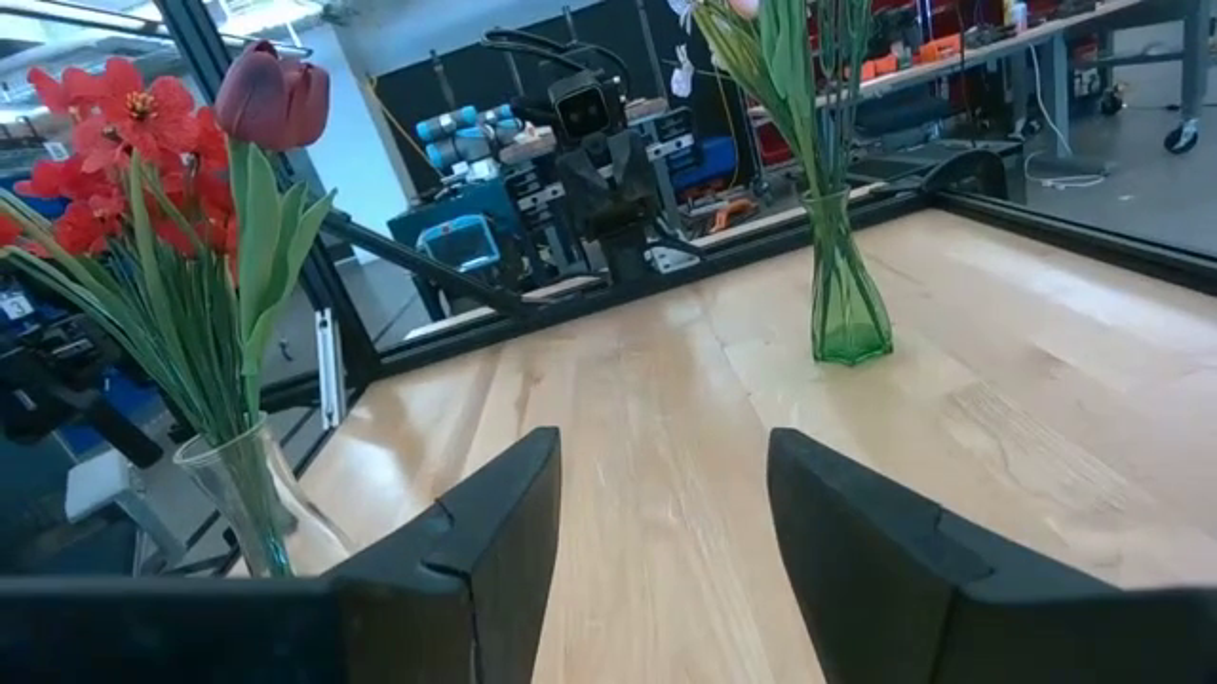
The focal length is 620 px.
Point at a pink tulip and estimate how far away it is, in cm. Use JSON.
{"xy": [272, 103], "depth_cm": 29.5}
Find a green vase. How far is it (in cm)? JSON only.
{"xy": [850, 323], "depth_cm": 46.4}
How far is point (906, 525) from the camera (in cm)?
7.1
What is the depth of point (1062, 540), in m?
0.285
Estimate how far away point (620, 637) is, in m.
0.319
